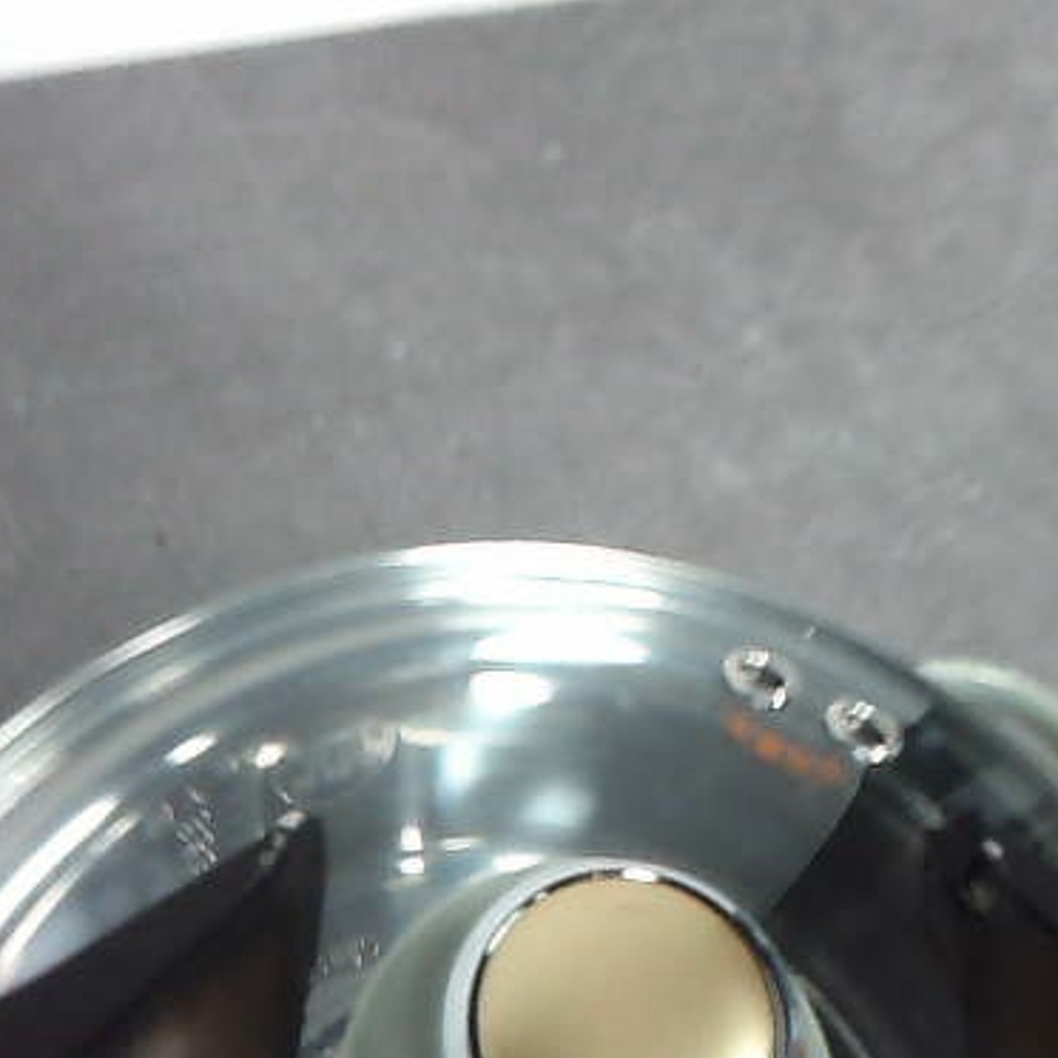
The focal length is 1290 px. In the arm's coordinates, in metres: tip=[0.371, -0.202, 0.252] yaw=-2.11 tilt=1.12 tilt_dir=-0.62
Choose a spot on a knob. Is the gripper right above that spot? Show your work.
Knob: pixel (624, 1030)
Spot straight below the gripper: (577, 1022)
Offset right in the image ~ 0.006 m
Offset up in the image ~ 0.000 m
Image right, in the arm's axes = (cos(yaw), sin(yaw)) = (cos(-2.11), sin(-2.11)) = (-0.513, -0.858)
Image up, in the arm's axes = (-sin(yaw), cos(yaw)) = (0.858, -0.513)
Move = offset right * image right + offset up * image up = 0.006 * (-0.513, -0.858) + 0.000 * (0.858, -0.513) = (-0.003, -0.005) m
New position = tip + move = (0.371, -0.202) + (-0.003, -0.005) = (0.368, -0.207) m
Length of the move = sqrt((-0.003)**2 + (-0.005)**2) = 0.006 m
Lined up (within 0.02 m)? 0.006 < 0.02, so yes
